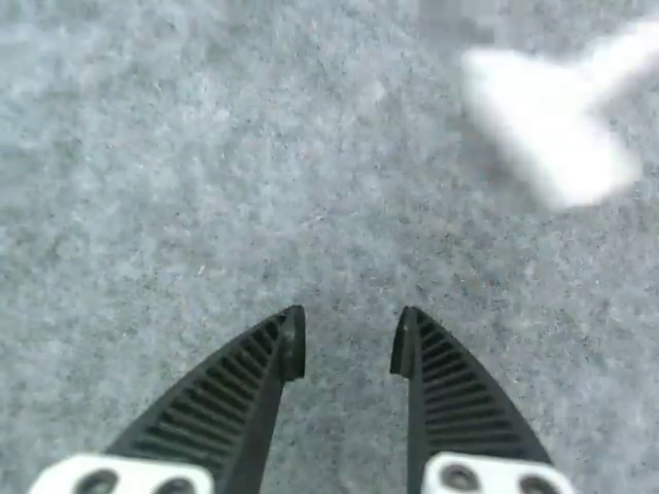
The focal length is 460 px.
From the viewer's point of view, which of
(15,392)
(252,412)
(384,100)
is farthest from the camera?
(384,100)

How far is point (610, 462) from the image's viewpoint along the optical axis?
159 mm

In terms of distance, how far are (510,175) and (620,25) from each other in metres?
0.079

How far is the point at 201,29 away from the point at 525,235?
122mm

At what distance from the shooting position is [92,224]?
12.6cm

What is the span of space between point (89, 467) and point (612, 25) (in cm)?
21.1

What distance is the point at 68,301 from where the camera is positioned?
4.85 inches

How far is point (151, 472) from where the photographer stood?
0.224 feet

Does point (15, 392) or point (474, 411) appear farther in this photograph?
point (15, 392)

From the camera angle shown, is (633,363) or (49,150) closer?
(49,150)

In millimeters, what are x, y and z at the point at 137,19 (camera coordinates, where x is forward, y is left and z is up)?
(133, 57, 66)

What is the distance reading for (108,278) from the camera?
126mm

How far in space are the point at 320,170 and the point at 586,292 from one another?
10.2 centimetres

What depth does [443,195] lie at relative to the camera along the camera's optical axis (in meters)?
0.152

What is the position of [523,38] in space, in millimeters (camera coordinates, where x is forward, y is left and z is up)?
(165, -65, 74)

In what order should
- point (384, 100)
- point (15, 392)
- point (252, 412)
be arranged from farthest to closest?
point (384, 100) → point (15, 392) → point (252, 412)

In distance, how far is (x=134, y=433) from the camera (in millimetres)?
80

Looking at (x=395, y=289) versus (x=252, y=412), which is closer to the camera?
(x=252, y=412)

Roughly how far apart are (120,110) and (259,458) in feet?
0.326

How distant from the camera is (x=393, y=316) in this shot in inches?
5.68

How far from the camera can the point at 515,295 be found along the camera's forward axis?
0.156 meters

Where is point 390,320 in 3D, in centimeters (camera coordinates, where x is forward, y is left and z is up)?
(14.4, -1.6, -2.3)

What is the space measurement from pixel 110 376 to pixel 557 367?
5.45 inches
